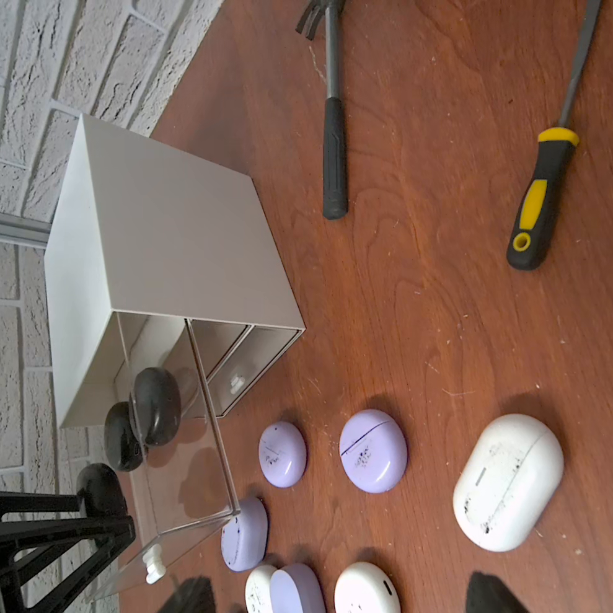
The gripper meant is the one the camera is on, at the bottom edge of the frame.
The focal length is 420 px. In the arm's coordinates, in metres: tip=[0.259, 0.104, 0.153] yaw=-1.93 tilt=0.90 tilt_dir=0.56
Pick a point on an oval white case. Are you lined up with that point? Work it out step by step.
Oval white case: pixel (507, 482)
Going straight down, the gripper lands at: (551, 493)
Error right in the image ≈ -0.015 m
Error up in the image ≈ 0.004 m
Image right, in the arm's axes = (cos(yaw), sin(yaw)) = (cos(-1.93), sin(-1.93)) = (-0.352, -0.936)
Image up, in the arm's axes = (-sin(yaw), cos(yaw)) = (0.936, -0.352)
Move = error right × image right + error up × image up = -0.015 × (-0.352, -0.936) + 0.004 × (0.936, -0.352) = (0.009, 0.013) m
New position = tip + move = (0.259, 0.104) + (0.009, 0.013) = (0.268, 0.117) m
Length of the move = √(0.009² + 0.013²) = 0.016 m
Lined up (within 0.02 m)? 0.016 < 0.02, so yes
